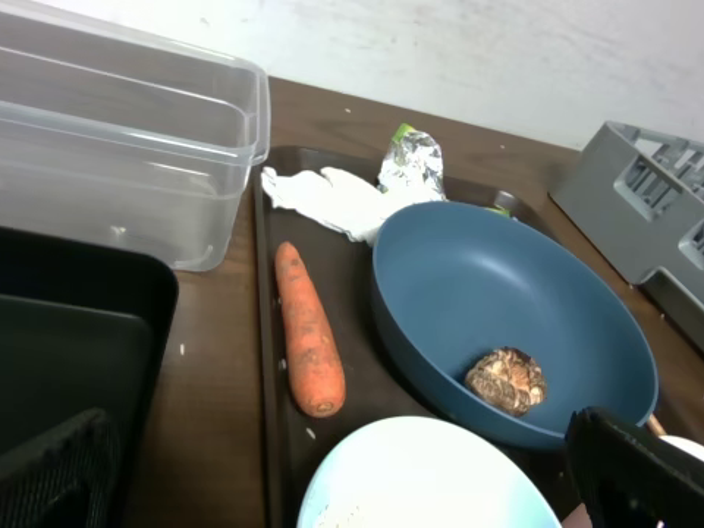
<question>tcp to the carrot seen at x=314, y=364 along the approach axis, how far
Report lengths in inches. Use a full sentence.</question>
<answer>In the gripper's forward direction, the gap from the tips to the carrot seen at x=314, y=364 measures 5.2 in.</answer>
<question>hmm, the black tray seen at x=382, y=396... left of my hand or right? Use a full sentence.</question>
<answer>Relative to the end effector, the black tray seen at x=382, y=396 falls on the right.</answer>
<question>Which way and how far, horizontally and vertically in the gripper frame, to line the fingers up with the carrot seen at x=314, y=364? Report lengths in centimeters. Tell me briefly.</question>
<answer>You'd move 1.6 cm to the left and 8.5 cm down.</answer>
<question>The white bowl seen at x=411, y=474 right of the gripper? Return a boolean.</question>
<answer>True</answer>
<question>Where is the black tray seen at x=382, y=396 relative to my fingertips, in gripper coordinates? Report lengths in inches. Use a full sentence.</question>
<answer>The gripper should go 0.9 in to the right, 4.8 in down and 5.8 in forward.</answer>
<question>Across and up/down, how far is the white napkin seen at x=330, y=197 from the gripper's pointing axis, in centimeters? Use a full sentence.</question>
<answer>It's 1.2 cm to the left and 5.0 cm down in the gripper's frame.</answer>
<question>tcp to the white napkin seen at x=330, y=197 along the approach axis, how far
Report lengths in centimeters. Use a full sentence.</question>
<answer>Moving straight along its axis, the tool tip reaches the level of the white napkin seen at x=330, y=197 after 30.3 cm.</answer>
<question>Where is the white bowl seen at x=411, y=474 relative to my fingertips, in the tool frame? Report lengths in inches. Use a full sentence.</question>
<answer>It's 1.3 in to the right, 4.6 in down and 3.4 in forward.</answer>
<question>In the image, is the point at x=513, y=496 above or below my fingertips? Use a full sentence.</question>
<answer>The point at x=513, y=496 appears below the fingertips in the image.</answer>
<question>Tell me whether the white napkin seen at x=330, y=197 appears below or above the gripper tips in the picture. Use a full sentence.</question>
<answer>The white napkin seen at x=330, y=197 appears above the gripper tips in the picture.</answer>
